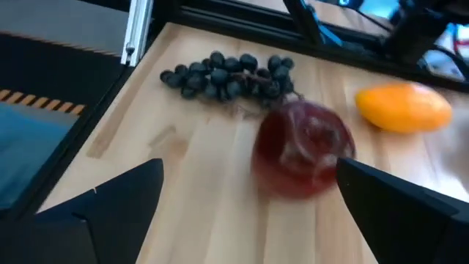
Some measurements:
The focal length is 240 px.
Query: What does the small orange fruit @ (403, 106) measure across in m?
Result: 0.057 metres
